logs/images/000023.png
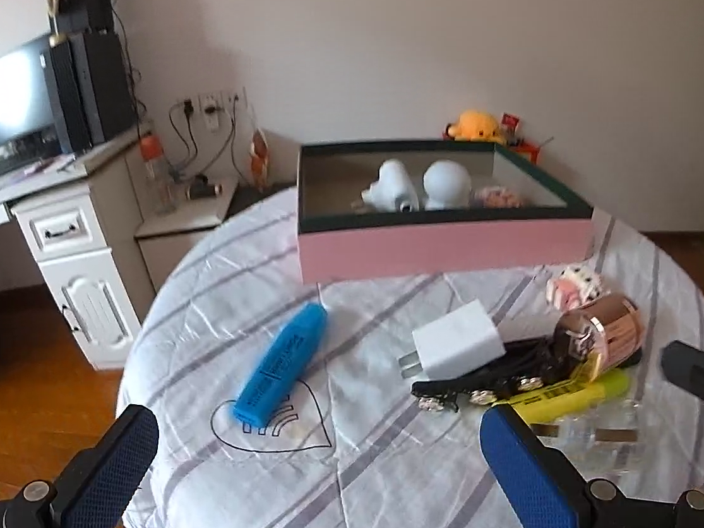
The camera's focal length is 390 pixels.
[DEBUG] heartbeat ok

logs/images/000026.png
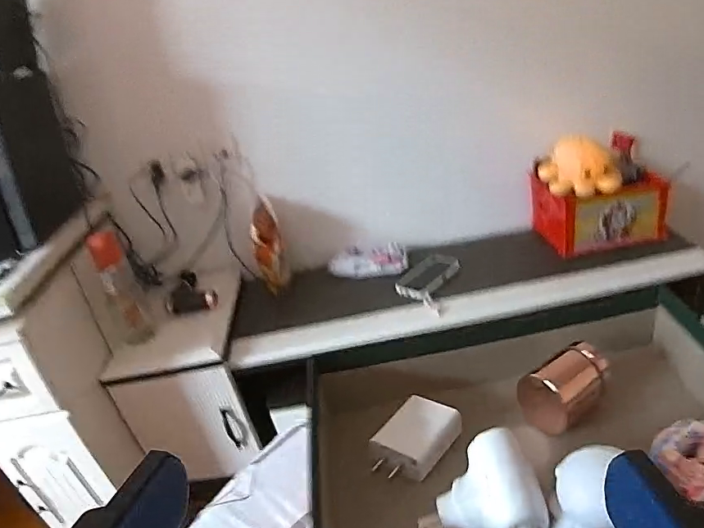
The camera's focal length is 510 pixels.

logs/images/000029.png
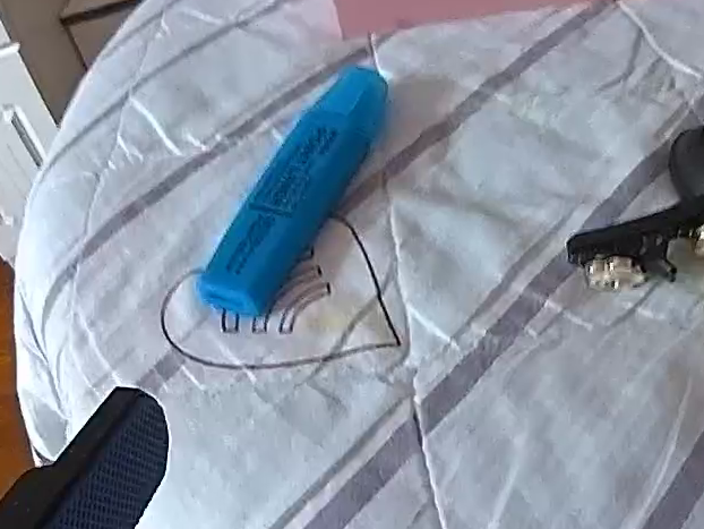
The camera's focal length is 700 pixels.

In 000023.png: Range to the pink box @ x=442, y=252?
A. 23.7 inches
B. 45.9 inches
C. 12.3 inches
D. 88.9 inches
C.
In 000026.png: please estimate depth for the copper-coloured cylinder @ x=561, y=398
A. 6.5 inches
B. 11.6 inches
B.
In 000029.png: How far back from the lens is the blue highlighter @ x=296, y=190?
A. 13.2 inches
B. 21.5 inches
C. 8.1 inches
C.
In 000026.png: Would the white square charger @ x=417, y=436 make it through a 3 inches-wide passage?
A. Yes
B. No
A.
